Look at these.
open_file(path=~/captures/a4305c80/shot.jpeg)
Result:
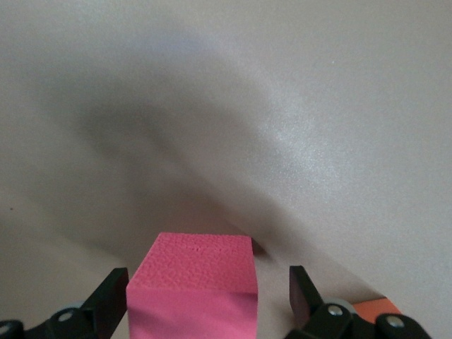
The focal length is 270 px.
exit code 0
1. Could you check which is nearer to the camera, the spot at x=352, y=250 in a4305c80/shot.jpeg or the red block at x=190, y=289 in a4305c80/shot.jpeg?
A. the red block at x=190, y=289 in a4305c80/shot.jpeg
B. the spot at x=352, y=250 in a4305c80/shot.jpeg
A
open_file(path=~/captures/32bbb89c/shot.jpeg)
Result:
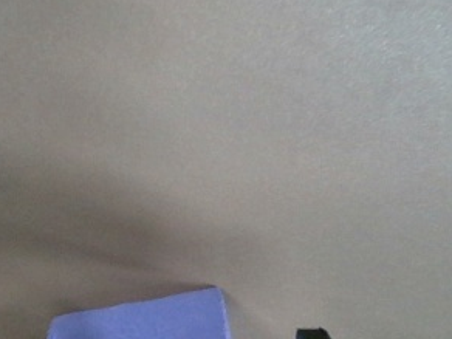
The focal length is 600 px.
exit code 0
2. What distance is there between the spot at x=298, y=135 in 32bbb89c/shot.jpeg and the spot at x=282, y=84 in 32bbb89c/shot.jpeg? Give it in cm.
1.8 centimeters
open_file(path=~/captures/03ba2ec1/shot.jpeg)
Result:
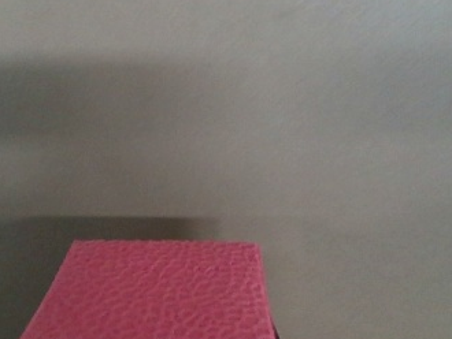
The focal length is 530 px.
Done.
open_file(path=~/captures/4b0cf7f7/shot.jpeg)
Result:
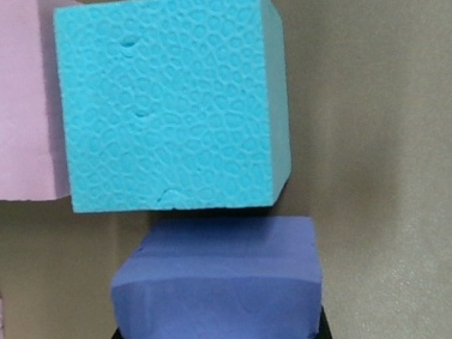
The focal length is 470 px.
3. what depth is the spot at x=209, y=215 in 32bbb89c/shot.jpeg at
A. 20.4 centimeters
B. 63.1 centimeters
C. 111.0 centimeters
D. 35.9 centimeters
A
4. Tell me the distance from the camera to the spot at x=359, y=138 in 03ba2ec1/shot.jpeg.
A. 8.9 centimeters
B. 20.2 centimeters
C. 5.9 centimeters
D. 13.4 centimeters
B
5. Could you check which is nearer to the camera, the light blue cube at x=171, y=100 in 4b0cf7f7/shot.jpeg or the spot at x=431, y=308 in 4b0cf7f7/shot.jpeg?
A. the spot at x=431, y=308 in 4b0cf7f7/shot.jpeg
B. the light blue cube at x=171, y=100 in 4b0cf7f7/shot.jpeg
B
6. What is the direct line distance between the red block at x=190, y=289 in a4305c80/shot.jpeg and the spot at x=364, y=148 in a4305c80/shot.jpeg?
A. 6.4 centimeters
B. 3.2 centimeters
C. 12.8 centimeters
C
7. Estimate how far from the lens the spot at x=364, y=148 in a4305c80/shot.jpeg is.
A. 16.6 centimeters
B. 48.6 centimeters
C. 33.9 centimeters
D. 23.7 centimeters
A
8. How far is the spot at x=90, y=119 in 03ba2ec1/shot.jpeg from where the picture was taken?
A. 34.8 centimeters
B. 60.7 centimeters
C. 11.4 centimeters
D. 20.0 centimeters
D
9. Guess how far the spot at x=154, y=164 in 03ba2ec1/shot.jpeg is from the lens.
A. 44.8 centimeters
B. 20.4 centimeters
B
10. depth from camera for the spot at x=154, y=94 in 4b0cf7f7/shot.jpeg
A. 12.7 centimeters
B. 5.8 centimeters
A
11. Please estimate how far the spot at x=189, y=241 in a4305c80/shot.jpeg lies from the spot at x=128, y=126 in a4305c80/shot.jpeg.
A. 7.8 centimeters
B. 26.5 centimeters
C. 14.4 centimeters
A
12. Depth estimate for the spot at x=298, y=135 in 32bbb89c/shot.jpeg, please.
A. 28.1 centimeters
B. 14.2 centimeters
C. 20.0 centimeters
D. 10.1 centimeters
C
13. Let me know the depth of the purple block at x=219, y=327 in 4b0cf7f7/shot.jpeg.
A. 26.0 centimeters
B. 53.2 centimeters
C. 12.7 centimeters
C
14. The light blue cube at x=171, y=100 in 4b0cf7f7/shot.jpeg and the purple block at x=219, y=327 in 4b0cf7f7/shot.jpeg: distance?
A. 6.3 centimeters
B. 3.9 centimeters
A
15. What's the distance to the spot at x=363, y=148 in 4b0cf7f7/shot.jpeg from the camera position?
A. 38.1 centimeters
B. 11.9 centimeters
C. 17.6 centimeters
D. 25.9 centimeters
C
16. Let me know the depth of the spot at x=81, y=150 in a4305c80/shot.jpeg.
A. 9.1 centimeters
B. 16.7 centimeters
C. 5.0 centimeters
B
